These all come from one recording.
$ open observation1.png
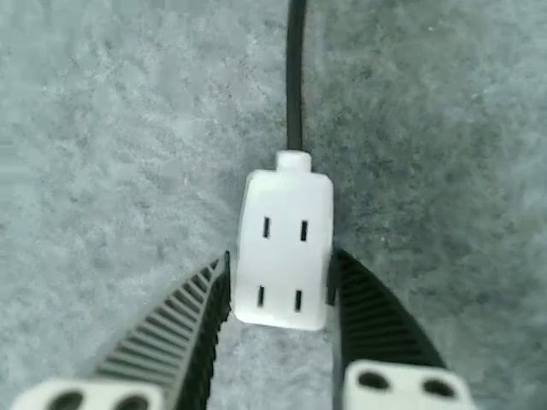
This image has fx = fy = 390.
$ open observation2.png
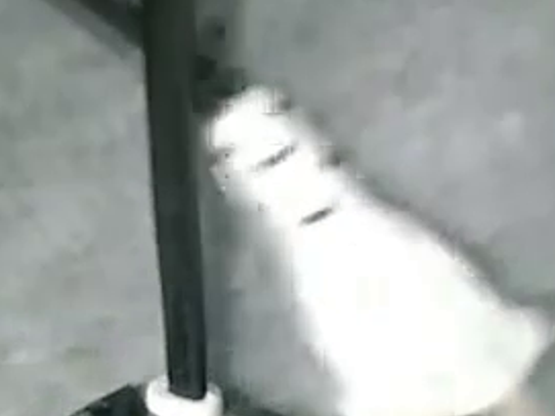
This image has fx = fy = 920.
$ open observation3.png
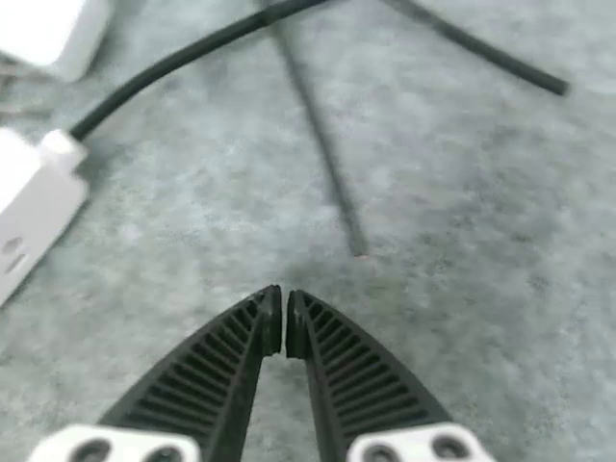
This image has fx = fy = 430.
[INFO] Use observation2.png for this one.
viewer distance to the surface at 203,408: 115 mm
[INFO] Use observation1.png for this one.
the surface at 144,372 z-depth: 78 mm
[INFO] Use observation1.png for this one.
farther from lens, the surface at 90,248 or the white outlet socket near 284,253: the surface at 90,248
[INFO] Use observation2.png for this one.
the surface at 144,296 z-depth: 111 mm
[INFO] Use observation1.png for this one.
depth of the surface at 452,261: 134 mm
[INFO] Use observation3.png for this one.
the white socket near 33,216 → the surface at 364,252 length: 99 mm
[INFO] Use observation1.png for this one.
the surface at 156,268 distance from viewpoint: 151 mm
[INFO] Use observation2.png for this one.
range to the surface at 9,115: 103 mm
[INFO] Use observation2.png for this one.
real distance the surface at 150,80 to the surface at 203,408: 42 mm
